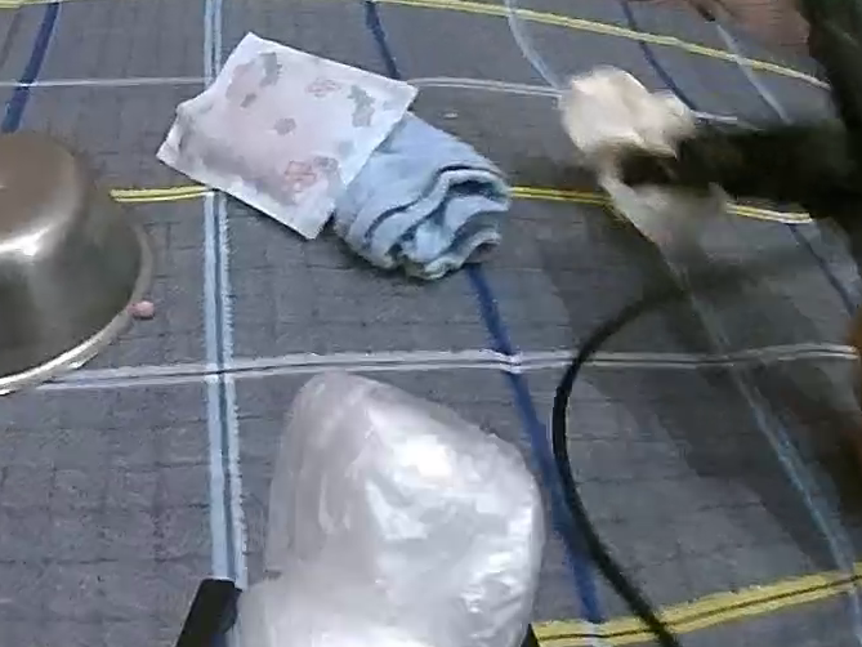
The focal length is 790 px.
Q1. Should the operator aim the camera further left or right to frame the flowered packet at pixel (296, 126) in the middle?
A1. left

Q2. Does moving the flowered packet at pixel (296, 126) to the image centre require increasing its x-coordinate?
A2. yes

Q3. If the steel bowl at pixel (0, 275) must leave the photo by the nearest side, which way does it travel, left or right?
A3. left

